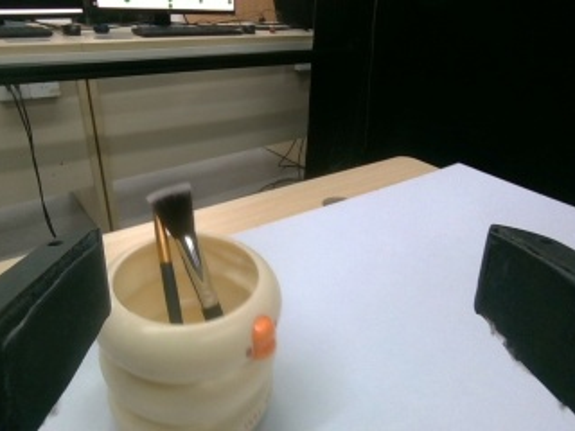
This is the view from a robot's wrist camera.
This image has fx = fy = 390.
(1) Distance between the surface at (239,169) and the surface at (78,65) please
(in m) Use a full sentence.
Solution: The distance of the surface at (239,169) from the surface at (78,65) is about 1.25 metres.
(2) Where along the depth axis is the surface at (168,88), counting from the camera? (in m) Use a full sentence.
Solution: The range from the camera to the surface at (168,88) is 1.43 metres.
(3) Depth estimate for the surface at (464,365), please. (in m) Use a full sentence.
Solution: The distance from the camera to the surface at (464,365) is 0.30 metres.
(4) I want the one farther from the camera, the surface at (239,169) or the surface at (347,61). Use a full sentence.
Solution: In terms of distance to the camera, between the surface at (239,169) and the surface at (347,61) the larger belongs to the surface at (239,169).
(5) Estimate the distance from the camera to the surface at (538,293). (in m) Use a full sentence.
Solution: The camera sees the surface at (538,293) at a depth of 0.08 metres.
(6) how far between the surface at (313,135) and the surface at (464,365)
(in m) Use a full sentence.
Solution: The surface at (313,135) and the surface at (464,365) sit about 1.27 metres from each other.
